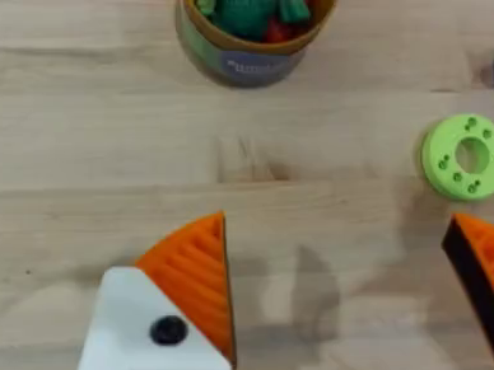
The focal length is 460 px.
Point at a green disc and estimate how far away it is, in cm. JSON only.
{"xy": [469, 131], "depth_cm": 46.9}
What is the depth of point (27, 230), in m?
0.436
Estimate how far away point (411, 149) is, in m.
0.489
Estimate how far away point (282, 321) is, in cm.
47.8
